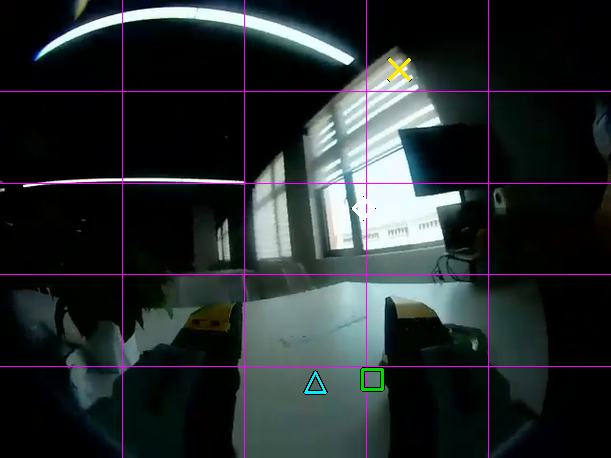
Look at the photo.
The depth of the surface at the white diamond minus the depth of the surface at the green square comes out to 1.7 meters.
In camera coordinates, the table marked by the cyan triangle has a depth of 0.3 meters.
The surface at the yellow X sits 1.4 meters from the camera.
